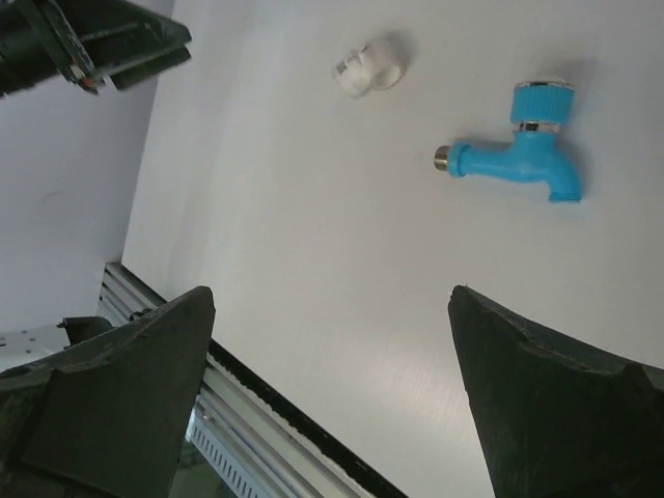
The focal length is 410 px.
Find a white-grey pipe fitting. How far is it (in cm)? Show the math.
Pixel: (368, 67)
Opposite edges: (339, 86), (399, 54)
Size in pixels = sqrt((399 - 339)**2 + (86 - 54)**2) = 68 px
Physical size ~ 6.2 cm
Distance from the camera = focal length * physical size / size in pixels = 410 * 6.2 / 68 = 37.4 cm
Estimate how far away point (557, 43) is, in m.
0.29
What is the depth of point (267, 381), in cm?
47.5
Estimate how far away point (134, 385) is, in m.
0.09
